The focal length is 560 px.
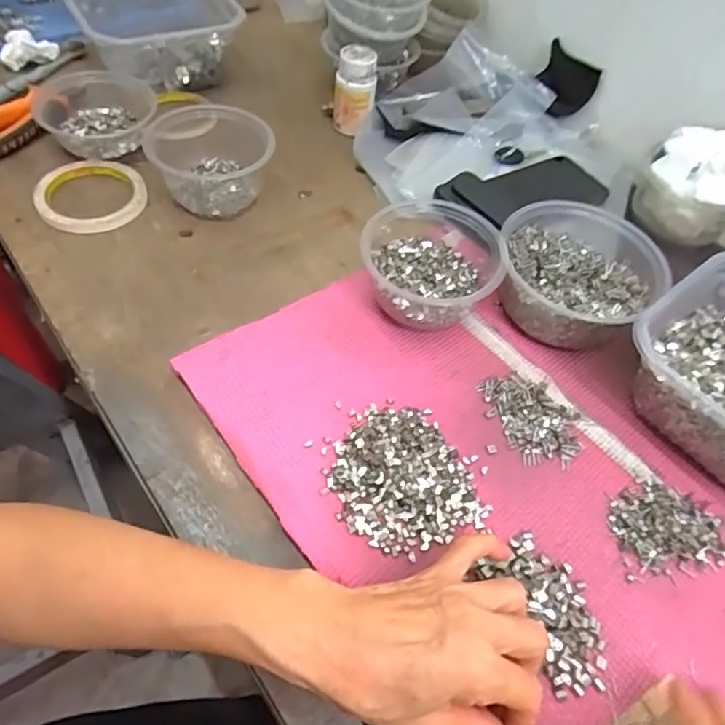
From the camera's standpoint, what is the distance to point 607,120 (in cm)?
65.2

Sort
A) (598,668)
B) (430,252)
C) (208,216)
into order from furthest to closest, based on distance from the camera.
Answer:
1. (208,216)
2. (430,252)
3. (598,668)

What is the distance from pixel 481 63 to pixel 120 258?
1.601 feet

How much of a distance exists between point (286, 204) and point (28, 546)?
38.1 cm

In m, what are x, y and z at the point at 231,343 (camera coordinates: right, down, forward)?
(-0.103, -0.015, 0.440)

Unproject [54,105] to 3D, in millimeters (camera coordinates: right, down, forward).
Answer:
(-317, -264, 576)

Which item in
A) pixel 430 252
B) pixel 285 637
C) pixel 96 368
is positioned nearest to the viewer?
pixel 285 637

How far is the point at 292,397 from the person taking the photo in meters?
0.42

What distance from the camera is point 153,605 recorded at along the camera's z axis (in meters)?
0.28

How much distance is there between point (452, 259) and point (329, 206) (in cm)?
15.9

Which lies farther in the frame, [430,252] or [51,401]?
[51,401]

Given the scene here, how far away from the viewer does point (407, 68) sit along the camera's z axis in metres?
0.65

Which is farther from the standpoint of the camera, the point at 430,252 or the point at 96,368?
the point at 430,252

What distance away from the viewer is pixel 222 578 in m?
0.29

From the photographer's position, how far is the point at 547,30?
2.177ft

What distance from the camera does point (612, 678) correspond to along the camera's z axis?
331mm

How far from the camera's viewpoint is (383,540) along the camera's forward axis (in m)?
0.36

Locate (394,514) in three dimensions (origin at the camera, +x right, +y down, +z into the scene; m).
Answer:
(0.022, 0.101, 0.373)

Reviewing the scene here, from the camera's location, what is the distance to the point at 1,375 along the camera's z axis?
80.2 centimetres

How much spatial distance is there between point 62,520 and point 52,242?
0.963 feet

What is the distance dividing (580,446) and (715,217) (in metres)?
0.27

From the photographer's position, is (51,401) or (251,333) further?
(51,401)

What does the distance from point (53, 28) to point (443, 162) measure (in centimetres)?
49.5
